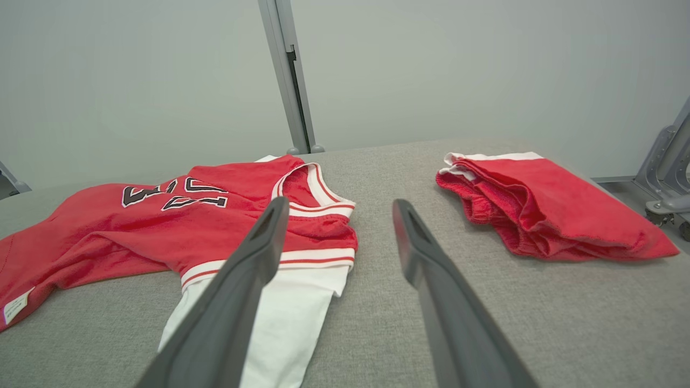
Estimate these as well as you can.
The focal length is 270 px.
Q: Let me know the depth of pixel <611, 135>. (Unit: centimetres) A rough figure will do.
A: 70 cm.
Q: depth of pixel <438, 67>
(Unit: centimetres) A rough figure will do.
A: 62 cm.
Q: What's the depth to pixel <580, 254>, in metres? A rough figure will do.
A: 0.22 m.
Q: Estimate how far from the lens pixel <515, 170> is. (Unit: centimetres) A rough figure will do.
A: 27 cm.
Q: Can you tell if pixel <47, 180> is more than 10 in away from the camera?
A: Yes.
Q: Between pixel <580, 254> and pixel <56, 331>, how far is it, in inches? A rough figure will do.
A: 18 in.
